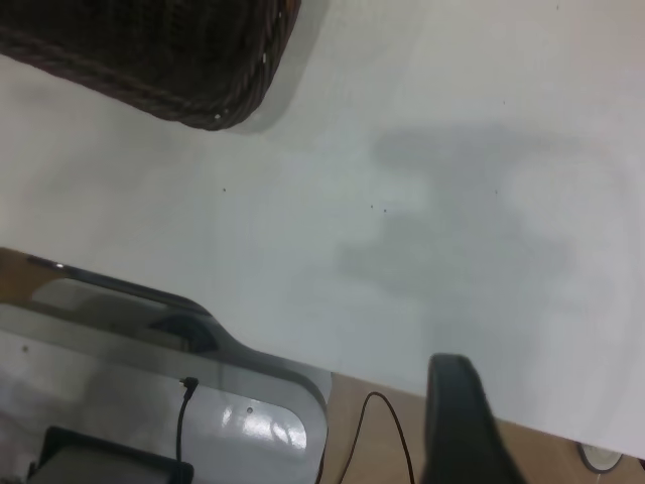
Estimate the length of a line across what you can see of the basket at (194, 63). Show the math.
Real size ≈ 13.7 cm
Edge pixels: (31, 65), (277, 65)
Size in the image = 277 − 31 = 246 px
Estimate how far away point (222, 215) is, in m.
0.447
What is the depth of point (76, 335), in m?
0.824
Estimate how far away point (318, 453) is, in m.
0.777
